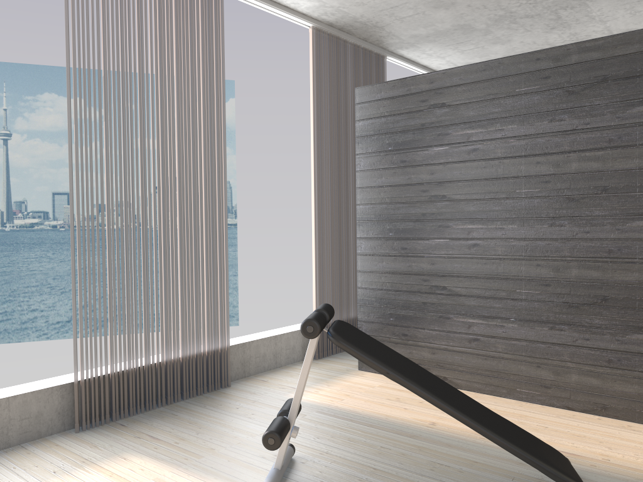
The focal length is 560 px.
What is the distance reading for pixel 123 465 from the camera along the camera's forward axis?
2.61 m

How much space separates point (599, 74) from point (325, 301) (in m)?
2.61

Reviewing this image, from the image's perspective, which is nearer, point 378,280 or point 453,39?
point 378,280

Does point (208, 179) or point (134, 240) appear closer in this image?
point (134, 240)

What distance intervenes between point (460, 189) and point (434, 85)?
74 cm

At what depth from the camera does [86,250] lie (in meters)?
30.5

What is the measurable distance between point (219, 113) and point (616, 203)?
2532mm

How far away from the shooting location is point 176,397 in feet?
11.5

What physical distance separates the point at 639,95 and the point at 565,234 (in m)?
0.84

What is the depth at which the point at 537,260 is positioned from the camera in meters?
3.38

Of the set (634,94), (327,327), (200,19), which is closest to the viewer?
(634,94)

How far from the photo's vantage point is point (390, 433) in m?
2.96

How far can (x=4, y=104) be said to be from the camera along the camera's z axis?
29.0 m

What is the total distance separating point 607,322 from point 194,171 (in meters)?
2.65

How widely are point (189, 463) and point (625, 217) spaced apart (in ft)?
8.59

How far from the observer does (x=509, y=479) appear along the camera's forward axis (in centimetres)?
241

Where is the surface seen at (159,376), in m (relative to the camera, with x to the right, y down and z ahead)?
(-1.00, 0.83, 3.42)

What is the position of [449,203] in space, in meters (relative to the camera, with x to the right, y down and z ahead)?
(0.86, -0.25, 3.73)

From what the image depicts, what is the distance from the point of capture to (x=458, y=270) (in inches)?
146

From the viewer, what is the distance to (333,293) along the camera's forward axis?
15.6 ft

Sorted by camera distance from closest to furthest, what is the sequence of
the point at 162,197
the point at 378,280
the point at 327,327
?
the point at 162,197 → the point at 378,280 → the point at 327,327

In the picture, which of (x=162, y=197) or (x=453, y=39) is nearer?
(x=162, y=197)

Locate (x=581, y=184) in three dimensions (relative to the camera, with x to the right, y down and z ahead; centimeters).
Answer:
(149, -33, 320)
